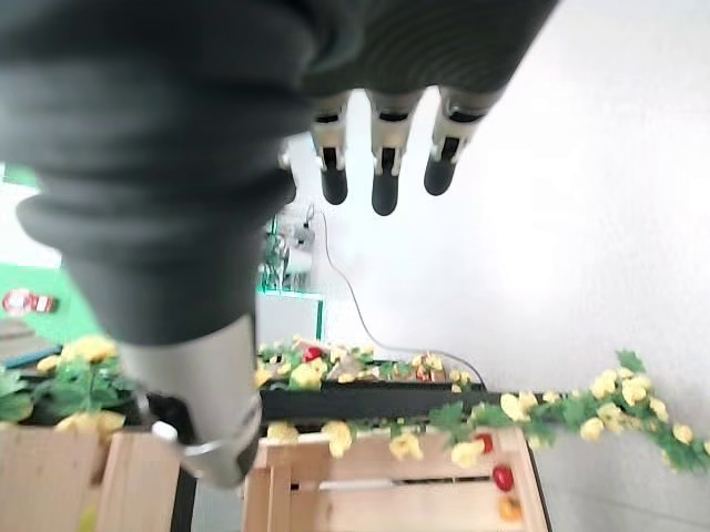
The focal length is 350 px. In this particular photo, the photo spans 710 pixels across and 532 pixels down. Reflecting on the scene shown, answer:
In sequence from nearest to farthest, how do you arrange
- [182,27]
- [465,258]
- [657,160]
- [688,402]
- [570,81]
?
[182,27]
[688,402]
[657,160]
[570,81]
[465,258]

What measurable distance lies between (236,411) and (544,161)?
104.9 cm

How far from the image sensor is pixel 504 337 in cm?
92.9

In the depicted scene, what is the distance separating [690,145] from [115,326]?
91.3 cm

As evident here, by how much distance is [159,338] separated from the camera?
2.97 inches

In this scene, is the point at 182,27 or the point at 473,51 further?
the point at 473,51

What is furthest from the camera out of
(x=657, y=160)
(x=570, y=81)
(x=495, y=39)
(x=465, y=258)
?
(x=465, y=258)

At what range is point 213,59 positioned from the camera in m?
0.049

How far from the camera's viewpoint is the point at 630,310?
26.42 inches

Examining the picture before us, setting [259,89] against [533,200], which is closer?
[259,89]

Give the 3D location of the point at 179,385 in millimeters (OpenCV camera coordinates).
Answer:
(-38, 25, 84)

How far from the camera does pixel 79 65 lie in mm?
46

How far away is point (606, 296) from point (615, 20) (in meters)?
0.641

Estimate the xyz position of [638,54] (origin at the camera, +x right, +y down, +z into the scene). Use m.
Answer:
(0.636, -0.484, 0.734)

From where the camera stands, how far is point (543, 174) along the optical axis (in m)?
0.907

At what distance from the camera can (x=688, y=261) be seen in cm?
60.2

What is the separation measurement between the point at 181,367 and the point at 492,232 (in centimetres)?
108.4

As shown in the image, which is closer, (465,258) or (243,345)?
(243,345)

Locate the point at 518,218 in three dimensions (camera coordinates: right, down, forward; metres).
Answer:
(0.487, -0.173, 0.953)

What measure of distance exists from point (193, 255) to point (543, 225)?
0.987 m

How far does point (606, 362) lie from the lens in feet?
2.271

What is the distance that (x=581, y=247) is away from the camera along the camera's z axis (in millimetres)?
780

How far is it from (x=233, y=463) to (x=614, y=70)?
107.2 cm
